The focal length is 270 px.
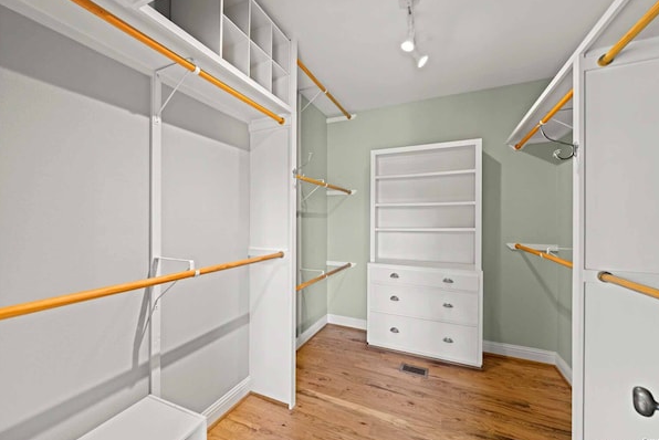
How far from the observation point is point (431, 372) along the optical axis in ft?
7.29

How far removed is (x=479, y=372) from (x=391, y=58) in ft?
8.57

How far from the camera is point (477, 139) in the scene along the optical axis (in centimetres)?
233

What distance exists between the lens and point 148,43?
950mm

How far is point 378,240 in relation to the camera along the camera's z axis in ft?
9.71

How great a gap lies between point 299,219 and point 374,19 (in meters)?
1.64

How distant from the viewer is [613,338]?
3.30 ft

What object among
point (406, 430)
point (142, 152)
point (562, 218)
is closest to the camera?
point (142, 152)

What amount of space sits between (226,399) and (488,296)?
2.34 m

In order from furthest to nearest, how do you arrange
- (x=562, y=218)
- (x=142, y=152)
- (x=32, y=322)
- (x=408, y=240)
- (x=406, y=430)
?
(x=408, y=240) → (x=562, y=218) → (x=406, y=430) → (x=142, y=152) → (x=32, y=322)

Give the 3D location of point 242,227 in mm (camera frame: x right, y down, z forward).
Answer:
(-597, 48, 1884)

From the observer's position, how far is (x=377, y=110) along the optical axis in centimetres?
296

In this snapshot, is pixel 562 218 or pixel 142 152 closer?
pixel 142 152

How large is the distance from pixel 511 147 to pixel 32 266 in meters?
3.13

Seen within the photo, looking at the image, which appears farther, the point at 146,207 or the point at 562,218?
the point at 562,218

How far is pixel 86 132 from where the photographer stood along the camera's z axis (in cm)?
106

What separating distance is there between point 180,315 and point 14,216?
0.81 meters

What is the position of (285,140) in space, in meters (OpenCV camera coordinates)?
(-0.29, -0.53, 1.79)

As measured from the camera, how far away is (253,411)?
5.83 feet

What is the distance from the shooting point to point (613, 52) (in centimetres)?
93

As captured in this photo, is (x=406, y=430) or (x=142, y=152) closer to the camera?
(x=142, y=152)

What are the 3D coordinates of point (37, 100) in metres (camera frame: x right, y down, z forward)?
(-0.99, -0.41, 0.93)

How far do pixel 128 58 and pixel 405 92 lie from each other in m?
2.22
